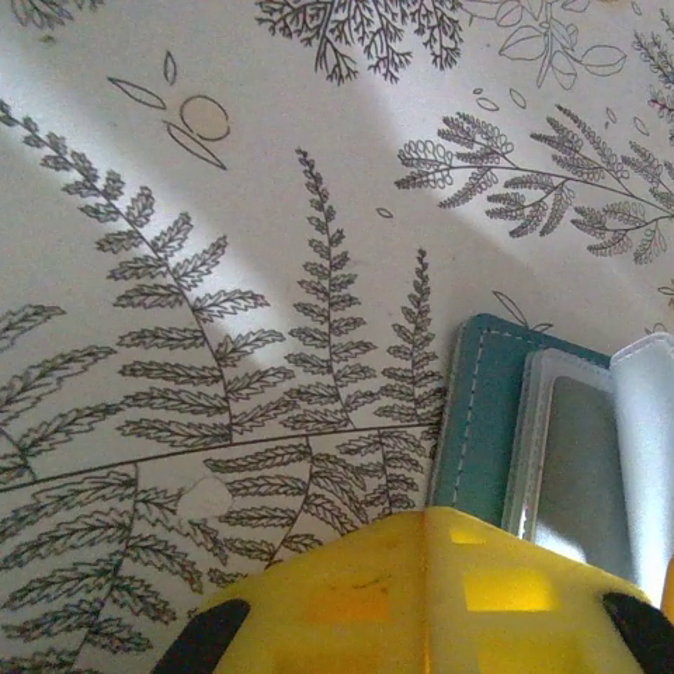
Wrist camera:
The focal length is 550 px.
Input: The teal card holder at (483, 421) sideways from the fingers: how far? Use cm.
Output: 1.1 right
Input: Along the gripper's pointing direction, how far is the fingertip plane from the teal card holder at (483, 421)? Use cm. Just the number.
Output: 1.7
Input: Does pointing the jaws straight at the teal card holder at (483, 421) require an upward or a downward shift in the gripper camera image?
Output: up
